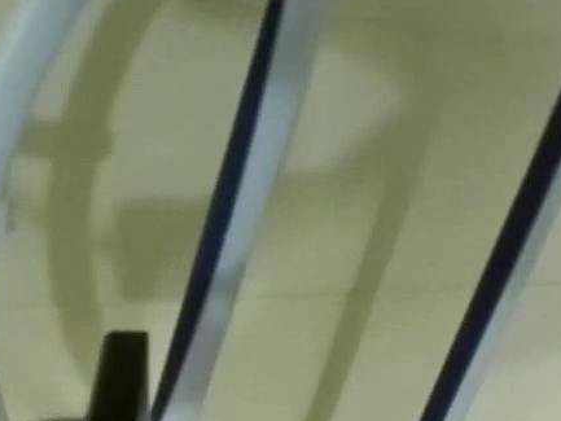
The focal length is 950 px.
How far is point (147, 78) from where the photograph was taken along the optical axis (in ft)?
0.72

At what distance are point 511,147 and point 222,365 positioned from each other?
0.357ft

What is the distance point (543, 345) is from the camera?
342mm

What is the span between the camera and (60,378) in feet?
0.76

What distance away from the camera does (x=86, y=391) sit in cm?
23.8

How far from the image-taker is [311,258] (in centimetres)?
26.9

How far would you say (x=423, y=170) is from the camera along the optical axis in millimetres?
279

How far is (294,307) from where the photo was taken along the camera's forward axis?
0.892 ft

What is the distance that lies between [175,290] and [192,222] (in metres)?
0.02

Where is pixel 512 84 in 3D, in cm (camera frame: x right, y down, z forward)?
(6.6, -3.6, 28.5)

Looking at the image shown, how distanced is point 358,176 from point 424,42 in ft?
0.13

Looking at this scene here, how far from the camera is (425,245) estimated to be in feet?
0.95

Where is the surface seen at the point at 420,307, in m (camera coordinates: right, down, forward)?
(0.043, 0.031, 0.300)

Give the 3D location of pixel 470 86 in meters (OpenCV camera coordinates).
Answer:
(0.052, -0.034, 0.276)

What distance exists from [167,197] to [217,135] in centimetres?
2.0

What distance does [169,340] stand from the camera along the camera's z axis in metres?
0.25
